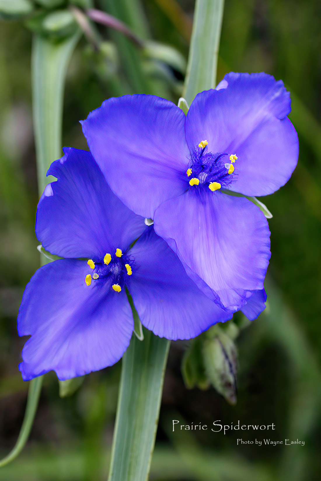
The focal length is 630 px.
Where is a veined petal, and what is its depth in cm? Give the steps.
Pixel: (140, 149)
Endpoints: (120, 97), (160, 203)
Apparent span = sqrt((160 - 120)**2 + (203 - 97)**2) = 113 px
Real span ~ 1.9 cm
Distance from the camera = focal length * real span / apparent span = 630 * 1.9 / 113 = 10.6 cm
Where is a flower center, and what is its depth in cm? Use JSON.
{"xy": [211, 168], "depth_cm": 11.6}
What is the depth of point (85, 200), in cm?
11.0
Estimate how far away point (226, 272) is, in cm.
10.9
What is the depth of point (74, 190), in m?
0.11
